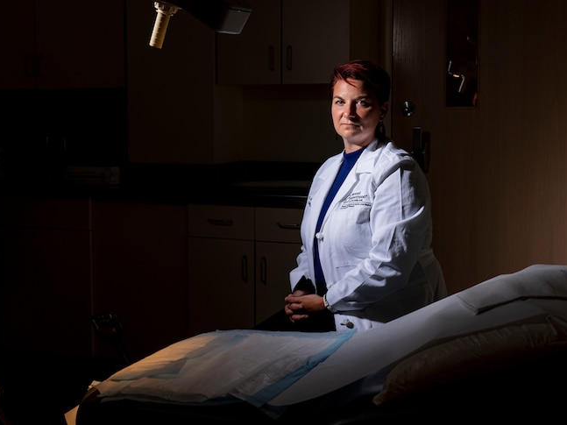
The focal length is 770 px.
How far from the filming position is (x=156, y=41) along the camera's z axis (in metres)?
1.20

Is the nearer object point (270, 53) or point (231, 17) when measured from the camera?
point (231, 17)

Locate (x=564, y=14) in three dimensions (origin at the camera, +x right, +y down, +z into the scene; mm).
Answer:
(1172, -826, 3244)

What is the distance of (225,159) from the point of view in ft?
12.0

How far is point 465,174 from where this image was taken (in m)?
3.43

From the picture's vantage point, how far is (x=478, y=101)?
11.1 ft

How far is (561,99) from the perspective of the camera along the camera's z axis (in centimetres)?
328

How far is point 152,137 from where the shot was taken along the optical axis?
11.9 feet

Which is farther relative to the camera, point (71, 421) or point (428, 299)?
point (428, 299)

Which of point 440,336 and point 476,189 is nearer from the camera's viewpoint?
point 440,336

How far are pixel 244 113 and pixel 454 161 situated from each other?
1.06m

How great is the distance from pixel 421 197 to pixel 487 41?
5.36ft

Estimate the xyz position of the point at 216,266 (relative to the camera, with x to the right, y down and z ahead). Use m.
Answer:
(-0.29, 0.24, 3.31)

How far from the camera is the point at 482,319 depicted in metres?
1.09

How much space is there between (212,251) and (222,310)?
0.26 meters

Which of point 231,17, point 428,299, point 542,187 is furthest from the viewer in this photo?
point 542,187

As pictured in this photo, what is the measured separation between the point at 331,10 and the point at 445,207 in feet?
3.30

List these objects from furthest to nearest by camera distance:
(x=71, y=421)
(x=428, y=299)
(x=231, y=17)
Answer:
(x=428, y=299)
(x=71, y=421)
(x=231, y=17)

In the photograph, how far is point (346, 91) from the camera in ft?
6.75

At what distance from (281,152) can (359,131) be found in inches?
67.5

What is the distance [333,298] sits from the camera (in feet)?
6.55

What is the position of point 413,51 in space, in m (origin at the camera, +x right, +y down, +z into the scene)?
(0.58, -0.72, 3.46)

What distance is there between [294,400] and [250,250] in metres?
2.18
